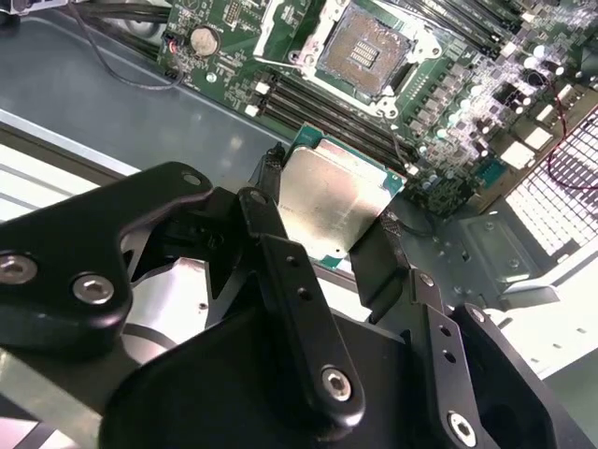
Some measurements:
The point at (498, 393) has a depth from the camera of 0.094 meters.
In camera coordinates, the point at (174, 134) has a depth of 0.248 meters.
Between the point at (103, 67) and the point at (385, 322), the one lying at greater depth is the point at (103, 67).
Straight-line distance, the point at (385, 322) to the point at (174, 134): 0.194 meters.
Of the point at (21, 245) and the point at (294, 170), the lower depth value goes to the point at (21, 245).
